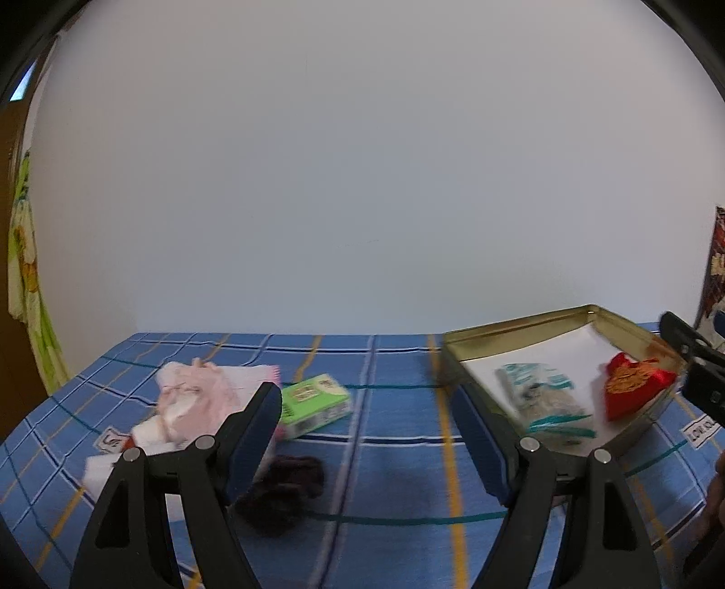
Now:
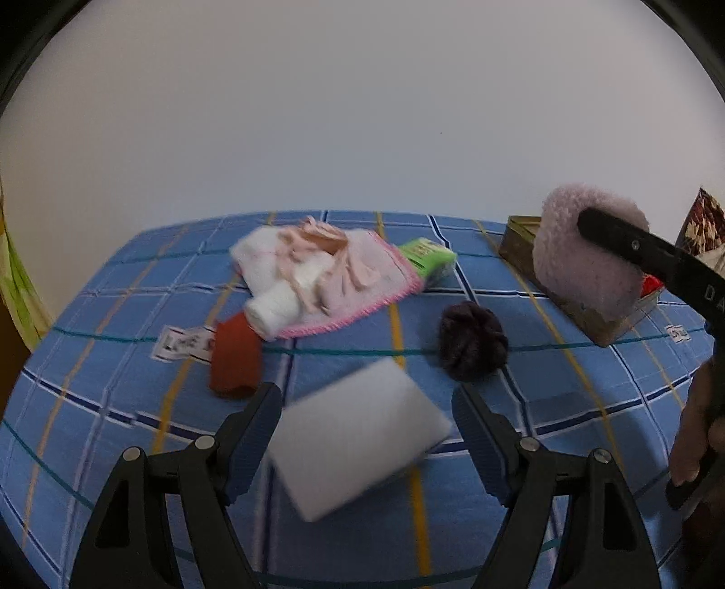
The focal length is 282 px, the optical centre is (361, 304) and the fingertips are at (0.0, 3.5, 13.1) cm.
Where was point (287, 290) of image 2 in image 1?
[158, 424]
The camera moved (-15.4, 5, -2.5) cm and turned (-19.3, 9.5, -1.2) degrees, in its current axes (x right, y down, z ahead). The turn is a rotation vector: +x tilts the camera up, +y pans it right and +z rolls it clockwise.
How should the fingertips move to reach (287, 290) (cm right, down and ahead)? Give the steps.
Match in image 1: (158, 424)
Lens distortion: too large to triangulate
Estimated depth: about 19.7 cm
Right of the camera: about -5.3 cm
Down from the camera: about -1.1 cm
From the fingertips = (right, down, depth) - fingertips = (-5.3, -1.1, 19.7) - (0.0, 3.5, 13.1) = (-5.3, -4.6, 6.6) cm
Between the fingers? no
